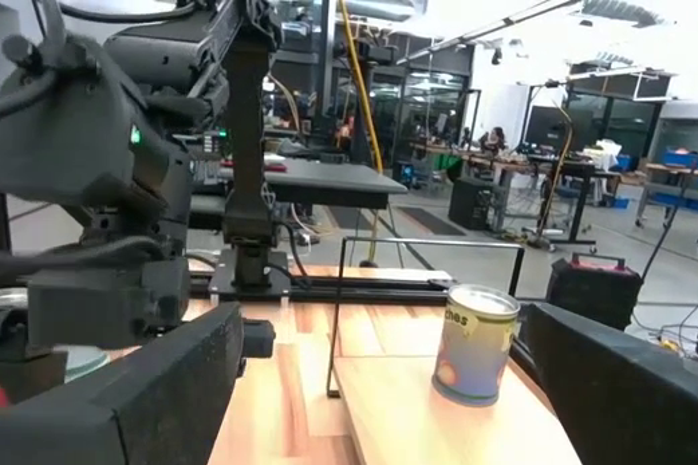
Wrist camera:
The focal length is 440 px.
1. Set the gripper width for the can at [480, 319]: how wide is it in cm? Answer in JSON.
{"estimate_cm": 6.2}
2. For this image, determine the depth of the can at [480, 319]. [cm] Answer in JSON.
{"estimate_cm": 39.0}
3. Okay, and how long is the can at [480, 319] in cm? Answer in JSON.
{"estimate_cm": 11.5}
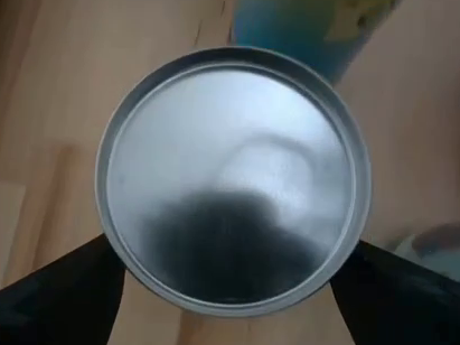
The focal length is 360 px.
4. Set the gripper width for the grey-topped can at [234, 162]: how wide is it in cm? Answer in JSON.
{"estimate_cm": 6.6}
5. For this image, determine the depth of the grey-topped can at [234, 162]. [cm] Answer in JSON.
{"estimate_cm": 9.0}
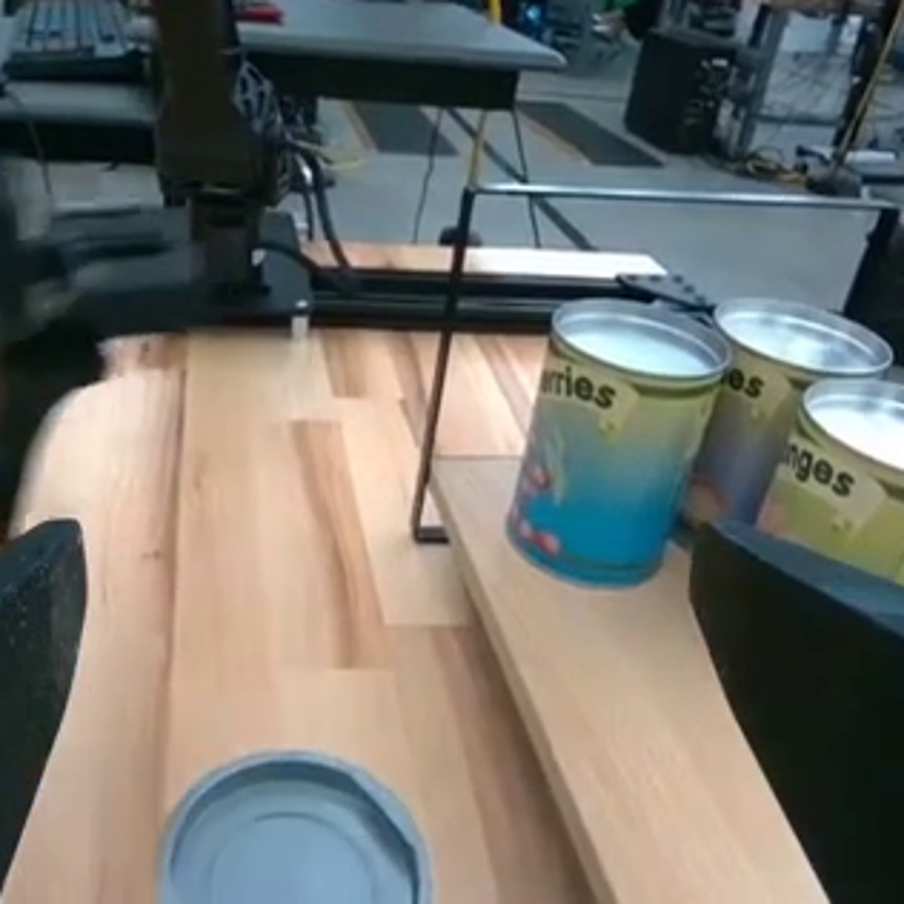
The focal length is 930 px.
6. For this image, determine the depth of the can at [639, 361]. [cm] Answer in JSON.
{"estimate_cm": 34.1}
